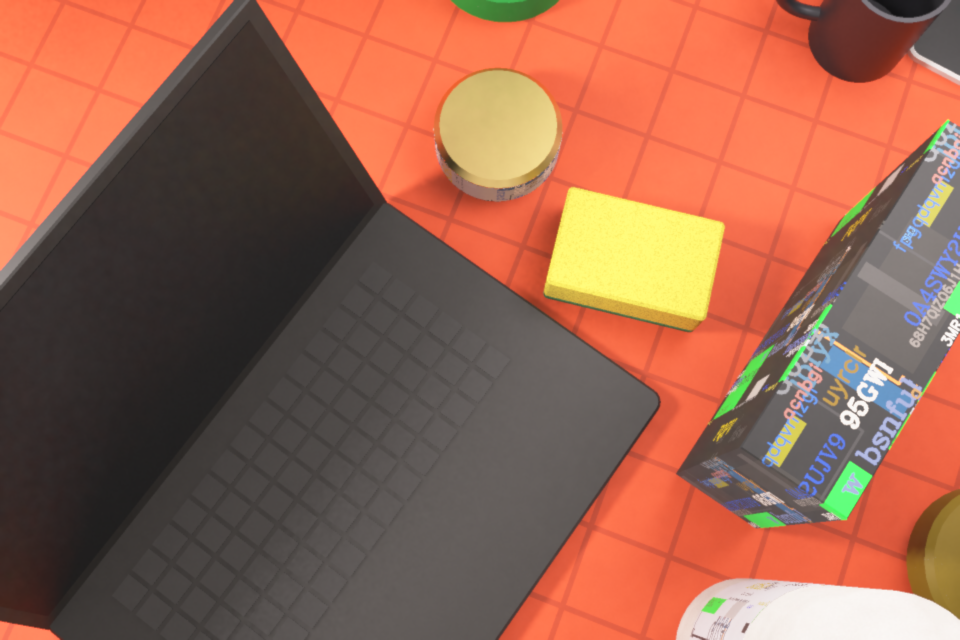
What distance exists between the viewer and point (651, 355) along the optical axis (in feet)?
2.24

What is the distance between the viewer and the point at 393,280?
682 millimetres

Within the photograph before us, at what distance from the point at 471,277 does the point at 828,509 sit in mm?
278

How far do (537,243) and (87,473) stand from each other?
31.6 cm

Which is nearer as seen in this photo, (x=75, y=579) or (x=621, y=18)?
(x=75, y=579)

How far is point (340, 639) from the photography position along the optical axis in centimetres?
63.3

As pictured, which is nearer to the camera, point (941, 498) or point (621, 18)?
point (941, 498)

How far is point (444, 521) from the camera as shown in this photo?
2.127 feet

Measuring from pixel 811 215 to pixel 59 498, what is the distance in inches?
19.90

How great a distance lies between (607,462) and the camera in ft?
2.15

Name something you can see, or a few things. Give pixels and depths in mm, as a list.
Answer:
- box (843,354): 513 mm
- can (497,134): 681 mm

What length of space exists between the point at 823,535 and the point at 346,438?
1.010 feet

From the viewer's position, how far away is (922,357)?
0.51m

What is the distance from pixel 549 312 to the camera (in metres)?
0.69

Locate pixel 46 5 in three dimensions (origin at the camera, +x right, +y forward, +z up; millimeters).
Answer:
(-307, 739, 223)

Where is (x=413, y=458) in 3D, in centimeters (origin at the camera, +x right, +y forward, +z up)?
(-4.2, 65.6, -8.7)

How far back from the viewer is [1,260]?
69.7 centimetres

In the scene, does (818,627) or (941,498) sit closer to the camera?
(818,627)
